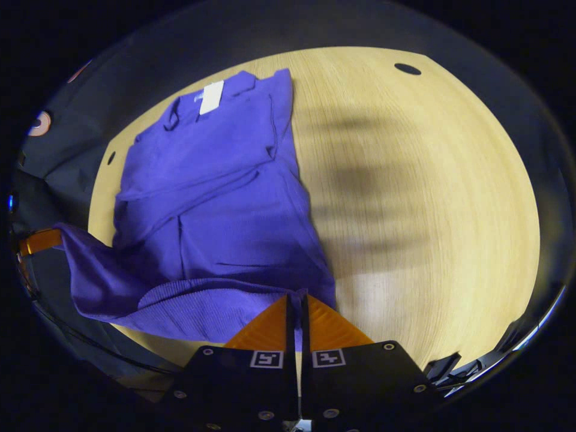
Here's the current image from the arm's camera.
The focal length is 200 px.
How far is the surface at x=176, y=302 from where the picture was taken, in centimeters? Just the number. 15.9
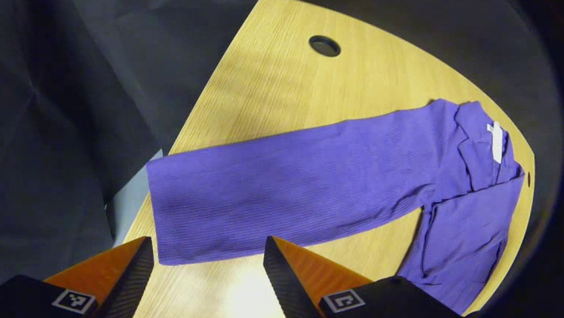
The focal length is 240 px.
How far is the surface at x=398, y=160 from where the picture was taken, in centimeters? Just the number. 31.8
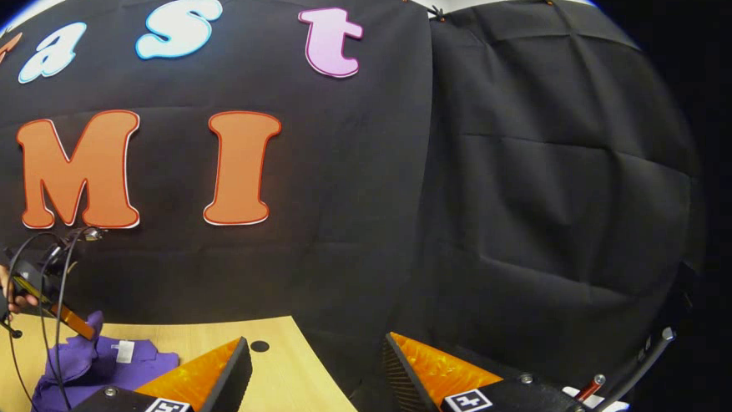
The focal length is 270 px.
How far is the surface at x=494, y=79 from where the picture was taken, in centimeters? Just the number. 62.4
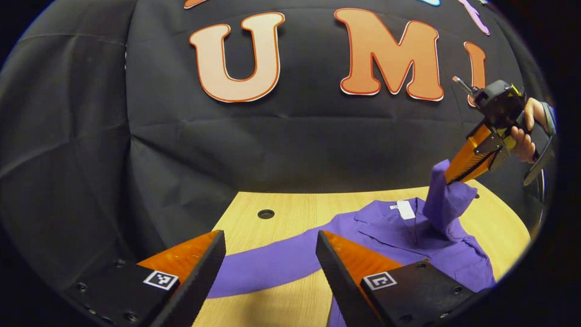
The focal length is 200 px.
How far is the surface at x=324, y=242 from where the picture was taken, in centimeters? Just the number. 13.3
